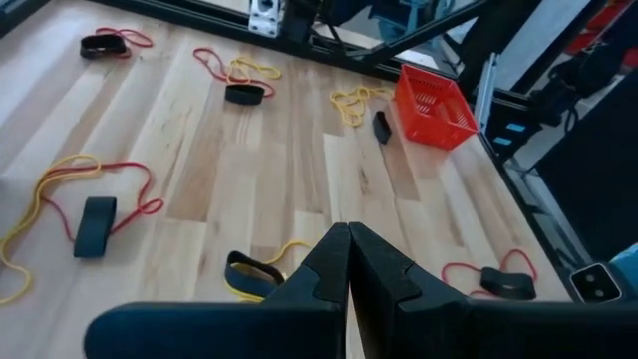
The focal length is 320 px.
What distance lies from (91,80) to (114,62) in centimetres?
4.9

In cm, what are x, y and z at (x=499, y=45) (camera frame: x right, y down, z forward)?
(33.3, -25.5, 59.6)

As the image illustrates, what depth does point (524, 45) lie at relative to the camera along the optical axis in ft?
7.879

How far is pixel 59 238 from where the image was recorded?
0.262 metres

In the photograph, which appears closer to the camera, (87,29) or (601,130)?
(87,29)

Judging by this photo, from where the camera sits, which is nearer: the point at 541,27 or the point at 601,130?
the point at 601,130

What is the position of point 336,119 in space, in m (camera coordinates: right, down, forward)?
(0.024, -0.097, 0.498)

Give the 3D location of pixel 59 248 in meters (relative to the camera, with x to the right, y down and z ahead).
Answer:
(-0.211, 0.054, 0.257)

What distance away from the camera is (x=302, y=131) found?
452 millimetres

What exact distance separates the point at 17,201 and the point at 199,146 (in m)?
0.167

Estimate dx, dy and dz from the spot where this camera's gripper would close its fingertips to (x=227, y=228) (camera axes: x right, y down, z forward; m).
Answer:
(-0.102, 0.027, 0.208)

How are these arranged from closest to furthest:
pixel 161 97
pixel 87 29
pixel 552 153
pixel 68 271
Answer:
pixel 68 271
pixel 161 97
pixel 87 29
pixel 552 153

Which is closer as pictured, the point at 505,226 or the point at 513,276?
the point at 513,276

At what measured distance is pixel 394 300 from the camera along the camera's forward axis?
0.195ft

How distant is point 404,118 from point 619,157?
1.955 metres

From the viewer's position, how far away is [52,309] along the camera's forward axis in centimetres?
23.0

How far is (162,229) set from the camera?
296 millimetres

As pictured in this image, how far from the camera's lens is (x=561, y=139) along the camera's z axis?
2.146 metres

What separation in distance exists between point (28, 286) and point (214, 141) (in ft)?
0.710

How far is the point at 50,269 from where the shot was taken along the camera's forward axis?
9.68 inches

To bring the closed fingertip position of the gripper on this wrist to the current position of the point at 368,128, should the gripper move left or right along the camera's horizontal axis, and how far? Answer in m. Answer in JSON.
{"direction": "right", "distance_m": 0.064}

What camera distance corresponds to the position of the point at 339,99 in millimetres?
535

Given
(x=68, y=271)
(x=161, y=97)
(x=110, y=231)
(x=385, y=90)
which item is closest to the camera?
(x=68, y=271)

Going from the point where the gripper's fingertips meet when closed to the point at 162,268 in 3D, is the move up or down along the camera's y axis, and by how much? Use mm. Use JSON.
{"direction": "down", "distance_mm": 54}

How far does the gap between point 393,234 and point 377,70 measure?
1.205 feet

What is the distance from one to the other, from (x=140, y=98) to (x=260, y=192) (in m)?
0.197

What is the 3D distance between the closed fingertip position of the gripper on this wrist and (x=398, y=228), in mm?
293
